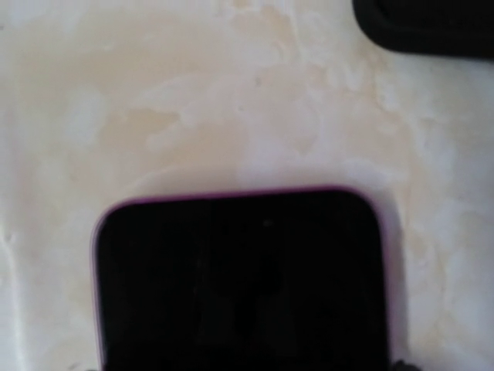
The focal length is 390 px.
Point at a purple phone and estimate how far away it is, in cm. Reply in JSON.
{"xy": [263, 280], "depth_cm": 9.0}
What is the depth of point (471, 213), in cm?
10.2
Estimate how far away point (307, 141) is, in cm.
10.5
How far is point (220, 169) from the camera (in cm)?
10.4
